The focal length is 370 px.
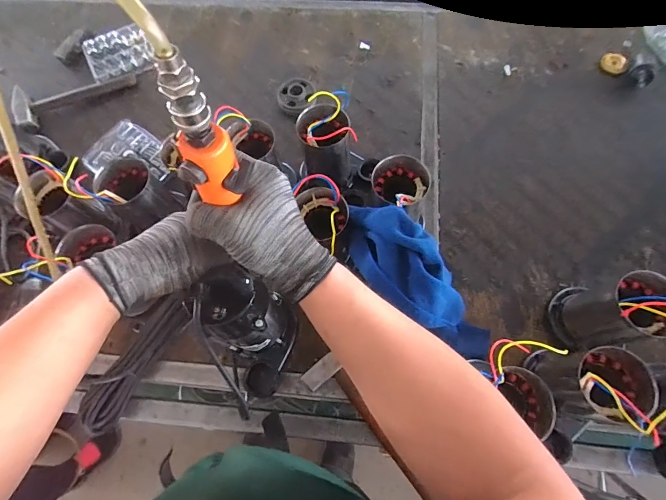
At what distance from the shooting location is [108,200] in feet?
1.970

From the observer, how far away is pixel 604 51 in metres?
0.885

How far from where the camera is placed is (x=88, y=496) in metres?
1.237

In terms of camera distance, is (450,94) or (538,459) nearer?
(538,459)

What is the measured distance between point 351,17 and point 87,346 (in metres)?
0.964

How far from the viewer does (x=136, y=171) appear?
25.54 inches

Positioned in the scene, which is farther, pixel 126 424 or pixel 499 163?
pixel 126 424

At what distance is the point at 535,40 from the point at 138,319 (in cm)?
110.2

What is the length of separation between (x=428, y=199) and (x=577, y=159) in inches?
13.16

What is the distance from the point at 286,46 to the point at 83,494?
155.4 cm

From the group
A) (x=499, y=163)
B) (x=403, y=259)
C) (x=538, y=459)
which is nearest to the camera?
(x=538, y=459)

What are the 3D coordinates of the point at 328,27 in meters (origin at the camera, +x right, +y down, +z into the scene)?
(-0.011, -0.569, 0.935)

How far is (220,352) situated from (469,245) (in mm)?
507

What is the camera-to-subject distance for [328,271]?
0.323 metres

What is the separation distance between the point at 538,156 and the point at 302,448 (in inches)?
45.83

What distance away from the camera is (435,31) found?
922mm

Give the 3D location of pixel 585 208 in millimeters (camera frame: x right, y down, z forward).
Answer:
(509, -84, 737)

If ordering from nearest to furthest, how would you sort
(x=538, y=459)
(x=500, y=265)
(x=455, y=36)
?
(x=538, y=459) < (x=500, y=265) < (x=455, y=36)

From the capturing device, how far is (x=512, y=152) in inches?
31.47

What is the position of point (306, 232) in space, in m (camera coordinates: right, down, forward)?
(-0.024, -0.016, 0.335)

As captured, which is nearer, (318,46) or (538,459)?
(538,459)

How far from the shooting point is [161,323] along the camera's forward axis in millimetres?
642

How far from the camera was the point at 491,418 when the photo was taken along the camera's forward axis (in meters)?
0.269
